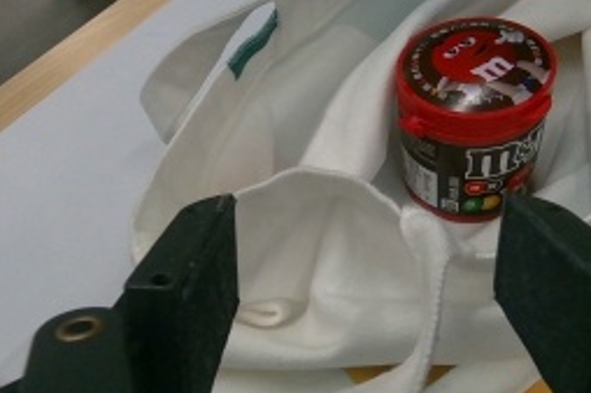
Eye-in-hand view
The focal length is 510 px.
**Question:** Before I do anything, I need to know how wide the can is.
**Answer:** Roughly 5.7 cm

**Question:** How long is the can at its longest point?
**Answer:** Roughly 9.0 cm

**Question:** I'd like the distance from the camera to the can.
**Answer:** Roughly 20.4 cm

